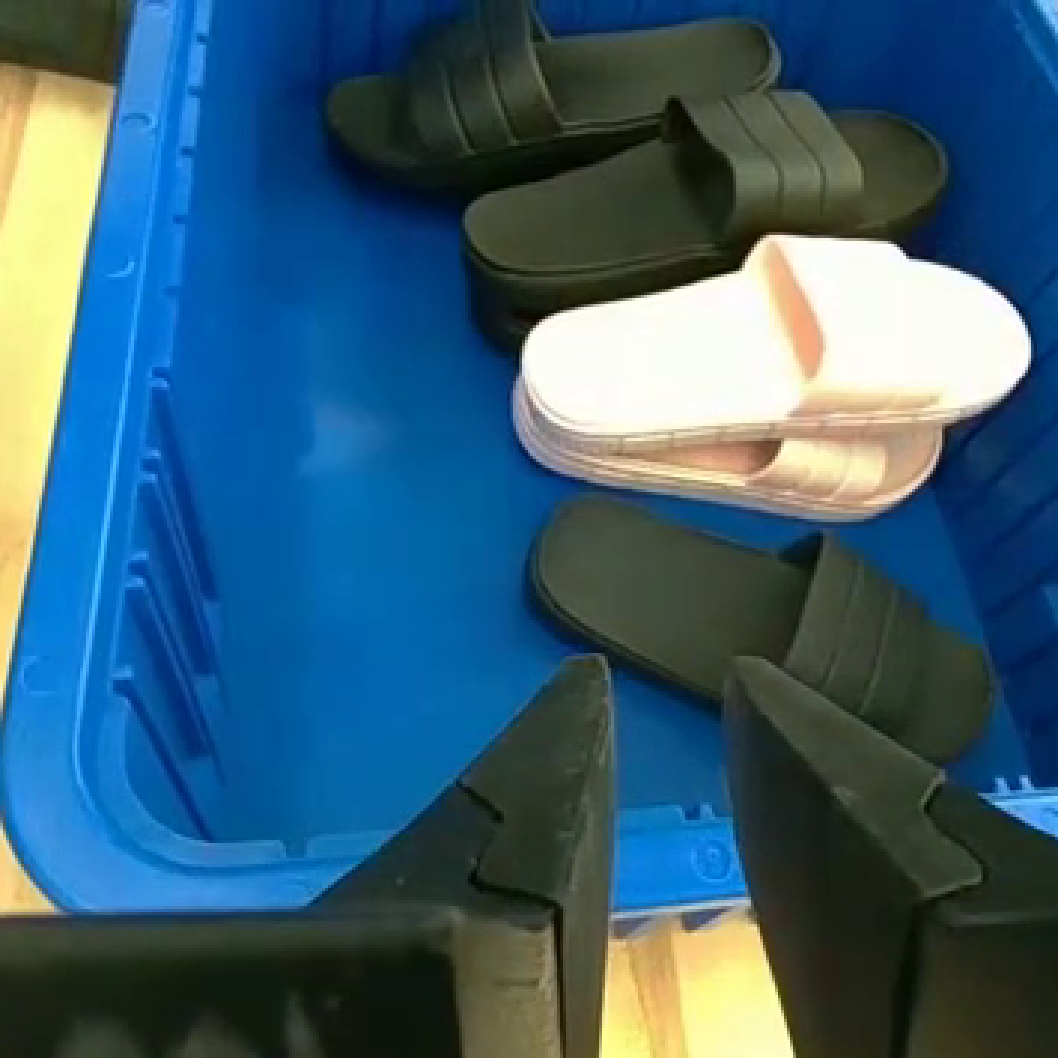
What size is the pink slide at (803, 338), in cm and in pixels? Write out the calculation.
Physical size ≈ 25.1 cm
Edges: (524, 356), (1024, 324)
Size in pixels = √((1024 - 524)² + (356 - 324)²) = 501 px
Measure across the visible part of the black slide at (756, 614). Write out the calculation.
Physical size ≈ 23.3 cm
Edges: (535, 554), (992, 679)
Size in pixels = √((992 - 535)² + (679 - 554)²) = 474 px
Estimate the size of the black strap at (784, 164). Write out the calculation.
Physical size ≈ 8.5 cm
Edges: (692, 171), (855, 159)
Size in pixels = √((855 - 692)² + (171 - 159)²) = 163 px
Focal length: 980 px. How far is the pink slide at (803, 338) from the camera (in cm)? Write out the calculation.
Depth = focal length · physical size / size in pixels = 980 · 25.1 / 501 = 49.1 cm
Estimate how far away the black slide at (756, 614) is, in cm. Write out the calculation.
Depth = focal length · physical size / size in pixels = 980 · 23.3 / 474 = 48.2 cm
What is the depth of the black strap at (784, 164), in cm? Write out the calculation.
Depth = focal length · physical size / size in pixels = 980 · 8.5 / 163 = 51.1 cm
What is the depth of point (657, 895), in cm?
22.5
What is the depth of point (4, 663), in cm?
41.3
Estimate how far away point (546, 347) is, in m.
0.478
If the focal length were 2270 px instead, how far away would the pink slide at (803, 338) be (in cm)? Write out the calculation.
Depth = focal length · physical size / size in pixels = 2270 · 25.1 / 501 = 113.7 cm
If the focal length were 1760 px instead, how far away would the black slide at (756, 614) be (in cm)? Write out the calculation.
Depth = focal length · physical size / size in pixels = 1760 · 23.3 / 474 = 86.5 cm
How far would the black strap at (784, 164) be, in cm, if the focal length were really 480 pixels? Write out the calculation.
Depth = focal length · physical size / size in pixels = 480 · 8.5 / 163 = 25.0 cm
